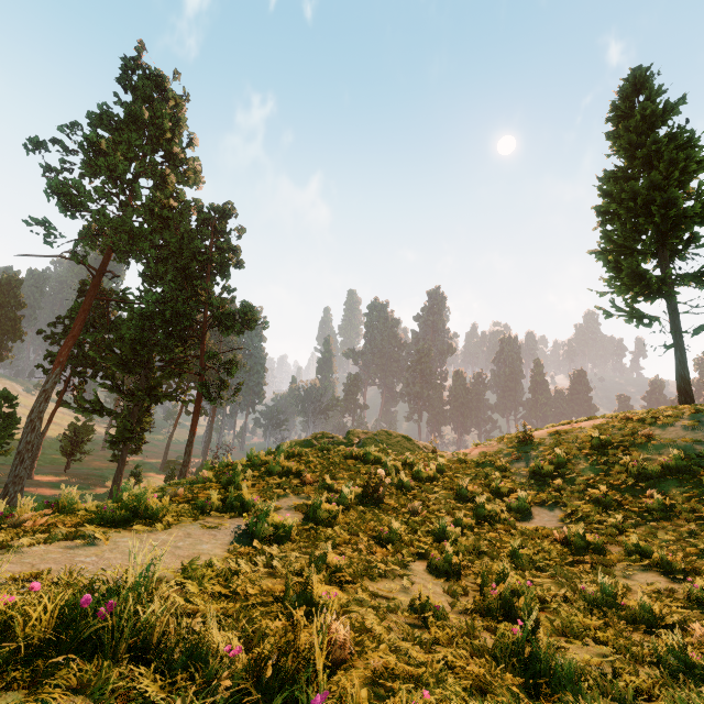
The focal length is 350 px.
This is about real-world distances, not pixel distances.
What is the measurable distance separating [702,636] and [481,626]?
2.22 metres

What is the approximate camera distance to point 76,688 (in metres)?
1.61

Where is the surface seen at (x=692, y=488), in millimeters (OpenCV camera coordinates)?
(7874, 3167, 8141)

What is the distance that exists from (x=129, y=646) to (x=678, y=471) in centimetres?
1183

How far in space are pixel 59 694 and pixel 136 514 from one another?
4217 mm

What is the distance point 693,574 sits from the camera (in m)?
5.34

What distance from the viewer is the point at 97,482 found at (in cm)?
4503

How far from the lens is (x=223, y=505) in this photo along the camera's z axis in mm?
6535

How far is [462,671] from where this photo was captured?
8.61 feet

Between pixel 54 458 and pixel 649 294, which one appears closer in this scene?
pixel 649 294

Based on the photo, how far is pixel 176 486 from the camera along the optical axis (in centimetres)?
1034

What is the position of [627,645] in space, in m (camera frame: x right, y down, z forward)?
(2.78, 2.96, 3.56)

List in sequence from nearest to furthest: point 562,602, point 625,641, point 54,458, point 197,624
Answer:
1. point 197,624
2. point 625,641
3. point 562,602
4. point 54,458

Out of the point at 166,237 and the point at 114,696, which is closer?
the point at 114,696

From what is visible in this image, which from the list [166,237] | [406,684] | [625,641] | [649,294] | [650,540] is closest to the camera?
[406,684]

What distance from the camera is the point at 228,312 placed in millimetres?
31047

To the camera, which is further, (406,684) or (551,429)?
(551,429)

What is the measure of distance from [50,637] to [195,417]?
32707mm

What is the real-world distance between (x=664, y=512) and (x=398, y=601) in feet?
24.6

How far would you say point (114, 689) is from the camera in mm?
1619

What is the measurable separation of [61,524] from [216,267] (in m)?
32.6

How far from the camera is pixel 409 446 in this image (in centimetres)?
1811

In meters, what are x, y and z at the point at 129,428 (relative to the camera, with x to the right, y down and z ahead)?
(-22.52, 7.73, 35.59)
